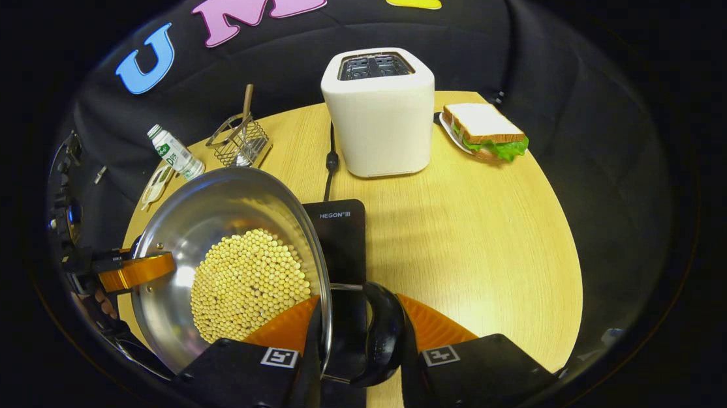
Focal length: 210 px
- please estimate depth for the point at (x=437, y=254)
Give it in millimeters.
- 224mm
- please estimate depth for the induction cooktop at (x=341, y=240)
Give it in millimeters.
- 203mm
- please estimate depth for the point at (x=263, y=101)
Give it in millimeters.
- 561mm
